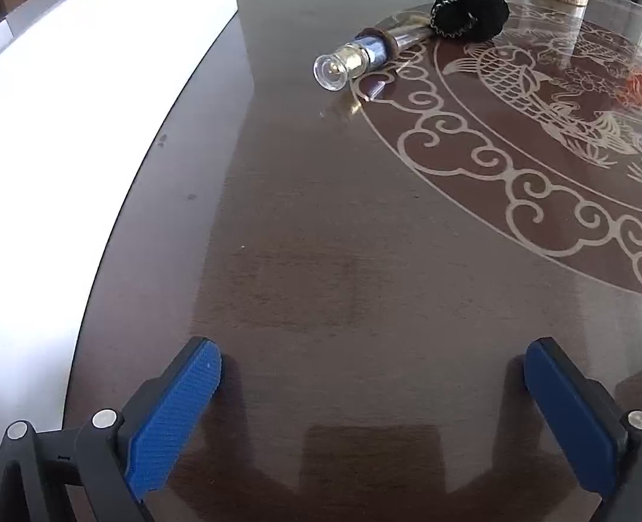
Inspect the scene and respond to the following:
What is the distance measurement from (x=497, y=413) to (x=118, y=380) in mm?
142

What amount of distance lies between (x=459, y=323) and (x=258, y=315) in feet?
0.241

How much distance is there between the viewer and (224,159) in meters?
0.181

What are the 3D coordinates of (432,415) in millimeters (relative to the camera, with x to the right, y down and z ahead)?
(35, 51, 108)

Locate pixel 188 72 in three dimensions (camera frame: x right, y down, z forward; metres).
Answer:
(-0.101, -0.134, 0.230)

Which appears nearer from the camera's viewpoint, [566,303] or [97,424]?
[97,424]

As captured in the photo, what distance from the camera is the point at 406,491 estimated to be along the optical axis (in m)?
0.097

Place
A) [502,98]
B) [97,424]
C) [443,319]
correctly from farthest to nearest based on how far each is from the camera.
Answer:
[502,98], [443,319], [97,424]

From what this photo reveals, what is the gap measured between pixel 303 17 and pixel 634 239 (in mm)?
301

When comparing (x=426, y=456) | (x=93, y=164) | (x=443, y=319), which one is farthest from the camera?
(x=93, y=164)

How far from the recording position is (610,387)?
9.8cm

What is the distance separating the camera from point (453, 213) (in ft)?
0.481

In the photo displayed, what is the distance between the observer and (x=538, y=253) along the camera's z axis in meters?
0.131

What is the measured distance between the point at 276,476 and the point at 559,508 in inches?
3.76

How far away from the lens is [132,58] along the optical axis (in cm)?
16.3

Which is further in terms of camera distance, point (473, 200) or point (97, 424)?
point (473, 200)

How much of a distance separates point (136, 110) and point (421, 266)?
175mm

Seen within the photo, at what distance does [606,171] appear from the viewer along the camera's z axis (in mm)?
148

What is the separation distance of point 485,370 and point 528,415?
23 mm

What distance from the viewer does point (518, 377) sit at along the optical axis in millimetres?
109

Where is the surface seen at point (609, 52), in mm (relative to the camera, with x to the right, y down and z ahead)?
(260, -191, 217)

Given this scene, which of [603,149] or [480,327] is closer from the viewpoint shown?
[480,327]

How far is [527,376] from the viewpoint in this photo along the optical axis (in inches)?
4.04
